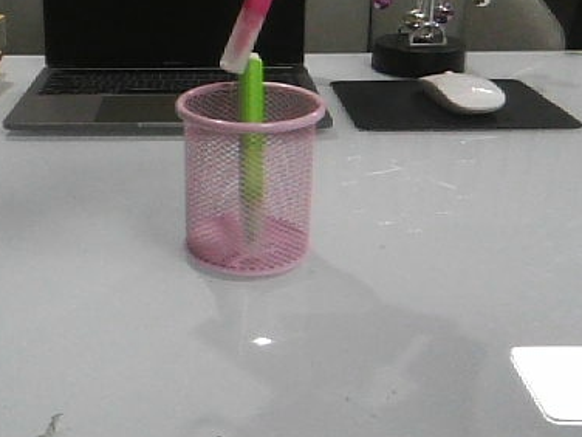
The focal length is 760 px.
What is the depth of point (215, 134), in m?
0.43
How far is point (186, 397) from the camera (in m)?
0.37
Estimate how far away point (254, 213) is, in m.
0.44
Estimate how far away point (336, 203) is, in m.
0.56
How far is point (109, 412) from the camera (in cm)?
35.6
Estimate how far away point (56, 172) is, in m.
0.62
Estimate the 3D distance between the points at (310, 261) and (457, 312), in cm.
9.4
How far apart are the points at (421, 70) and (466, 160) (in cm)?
23.3
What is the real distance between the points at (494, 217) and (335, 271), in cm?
14.9
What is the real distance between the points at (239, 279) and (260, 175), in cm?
6.8
